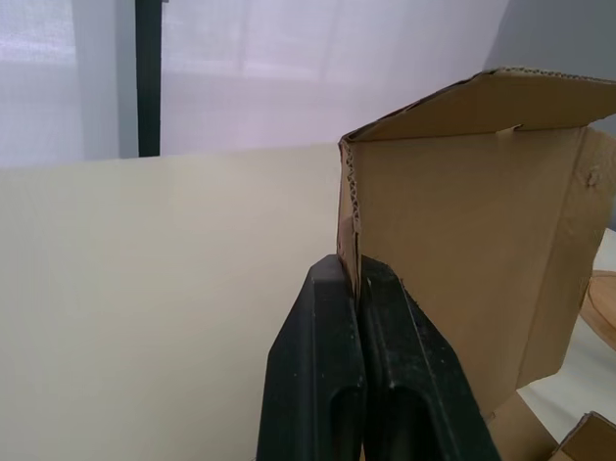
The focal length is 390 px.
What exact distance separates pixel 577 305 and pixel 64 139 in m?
0.760

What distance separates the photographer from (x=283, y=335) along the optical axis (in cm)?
6.7

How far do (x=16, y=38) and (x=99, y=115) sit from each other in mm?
150

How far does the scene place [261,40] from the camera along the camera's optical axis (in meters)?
0.753

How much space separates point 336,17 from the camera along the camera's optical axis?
2.591 ft

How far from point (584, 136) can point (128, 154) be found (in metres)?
0.728

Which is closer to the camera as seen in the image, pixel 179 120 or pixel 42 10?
pixel 42 10

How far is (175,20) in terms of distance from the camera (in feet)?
2.173

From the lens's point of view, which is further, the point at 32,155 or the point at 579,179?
the point at 32,155

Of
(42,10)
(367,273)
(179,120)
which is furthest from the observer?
(179,120)

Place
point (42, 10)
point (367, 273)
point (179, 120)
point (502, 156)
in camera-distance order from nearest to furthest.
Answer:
point (367, 273) → point (502, 156) → point (42, 10) → point (179, 120)

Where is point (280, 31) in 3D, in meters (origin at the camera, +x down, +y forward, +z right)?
(-0.396, 0.760, -0.054)

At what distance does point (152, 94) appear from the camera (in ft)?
2.251

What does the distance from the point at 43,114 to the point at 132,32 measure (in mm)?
199

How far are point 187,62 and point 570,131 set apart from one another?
686 millimetres

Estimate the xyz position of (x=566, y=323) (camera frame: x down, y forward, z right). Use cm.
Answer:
(5.7, 23.2, 15.9)

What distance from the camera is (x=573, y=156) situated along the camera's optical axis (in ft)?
0.655

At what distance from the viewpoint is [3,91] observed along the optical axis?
1.928 feet

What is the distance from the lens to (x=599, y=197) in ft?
0.700

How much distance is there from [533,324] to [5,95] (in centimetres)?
75.1

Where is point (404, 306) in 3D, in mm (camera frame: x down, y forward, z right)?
(14, 70, 18)

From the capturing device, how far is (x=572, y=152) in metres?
0.198

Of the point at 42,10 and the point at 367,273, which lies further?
the point at 42,10
